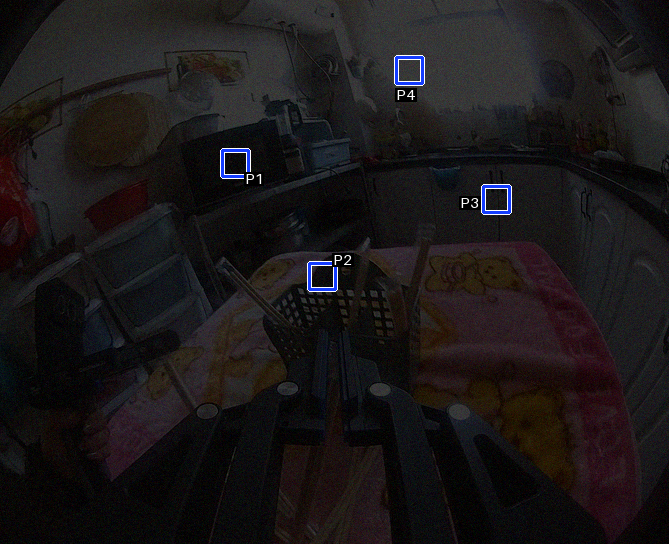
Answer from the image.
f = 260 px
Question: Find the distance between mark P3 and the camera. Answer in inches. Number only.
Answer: 46.8

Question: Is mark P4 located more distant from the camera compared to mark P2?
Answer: Yes.

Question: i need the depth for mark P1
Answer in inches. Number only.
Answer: 33.1

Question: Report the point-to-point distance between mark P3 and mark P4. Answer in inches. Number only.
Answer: 53.3

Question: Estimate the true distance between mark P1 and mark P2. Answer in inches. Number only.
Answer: 29.5

